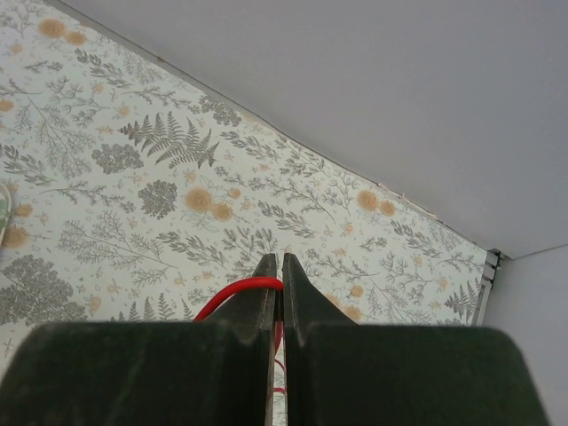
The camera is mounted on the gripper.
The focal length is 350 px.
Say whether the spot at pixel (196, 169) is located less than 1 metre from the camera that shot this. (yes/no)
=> yes
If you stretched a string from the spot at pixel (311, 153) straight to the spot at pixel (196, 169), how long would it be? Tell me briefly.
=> 0.202 metres or so.
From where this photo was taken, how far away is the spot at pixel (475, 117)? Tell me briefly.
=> About 0.453 metres.
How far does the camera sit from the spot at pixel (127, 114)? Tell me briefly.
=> Approximately 0.563 metres.
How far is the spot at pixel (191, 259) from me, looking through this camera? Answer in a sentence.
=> I'd estimate 0.516 metres.
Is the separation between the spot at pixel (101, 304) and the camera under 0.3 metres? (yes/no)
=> no
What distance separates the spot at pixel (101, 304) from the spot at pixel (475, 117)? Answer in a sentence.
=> I'd say 0.556 metres.
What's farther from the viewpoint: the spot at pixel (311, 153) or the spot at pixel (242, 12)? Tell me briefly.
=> The spot at pixel (311, 153), by depth.
